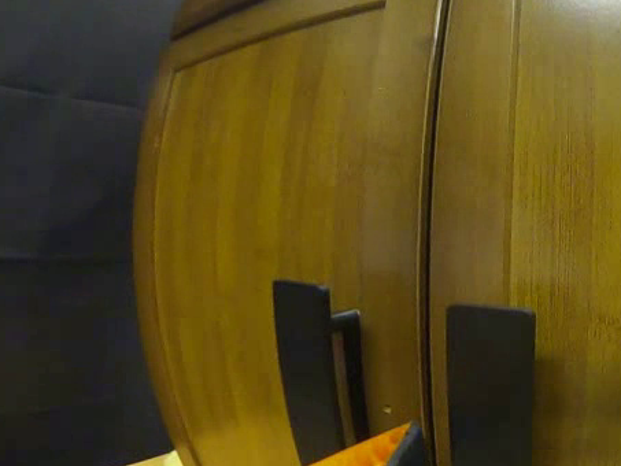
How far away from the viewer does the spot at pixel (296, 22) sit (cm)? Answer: Around 24.2 cm.
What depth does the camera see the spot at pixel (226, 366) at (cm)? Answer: That's 27.9 cm.
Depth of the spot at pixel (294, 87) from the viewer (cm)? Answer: Maybe 23.6 cm.
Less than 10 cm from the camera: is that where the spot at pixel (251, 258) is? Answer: nope
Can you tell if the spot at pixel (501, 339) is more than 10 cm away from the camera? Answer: yep
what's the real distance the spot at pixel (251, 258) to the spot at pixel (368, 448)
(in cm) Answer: Looks like 14.5 cm.
